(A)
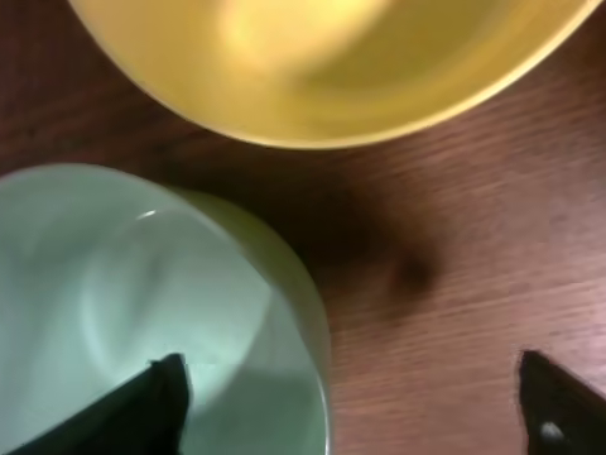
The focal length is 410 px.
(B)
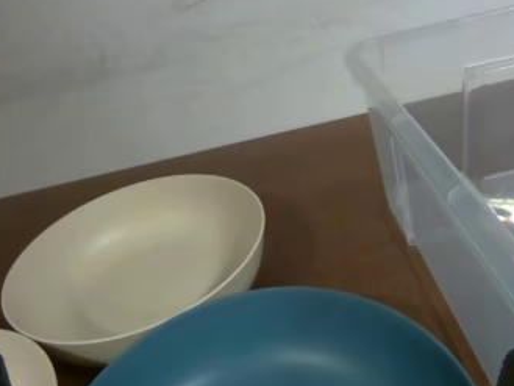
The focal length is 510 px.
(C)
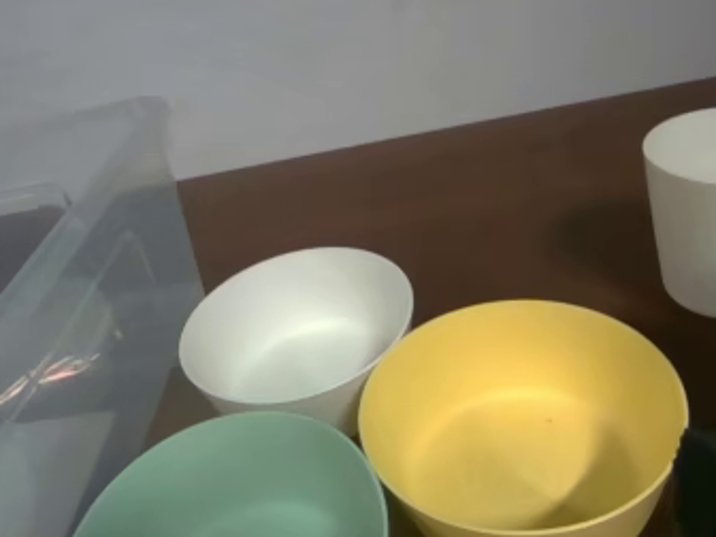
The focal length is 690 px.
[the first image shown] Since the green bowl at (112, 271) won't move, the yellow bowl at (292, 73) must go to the left in the image to meet it.
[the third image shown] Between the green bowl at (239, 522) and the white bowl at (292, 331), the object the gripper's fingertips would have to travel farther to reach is the white bowl.
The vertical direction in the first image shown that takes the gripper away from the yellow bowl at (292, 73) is down.
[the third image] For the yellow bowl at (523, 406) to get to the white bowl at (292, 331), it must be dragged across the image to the left.
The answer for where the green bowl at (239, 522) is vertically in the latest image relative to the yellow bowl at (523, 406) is down.
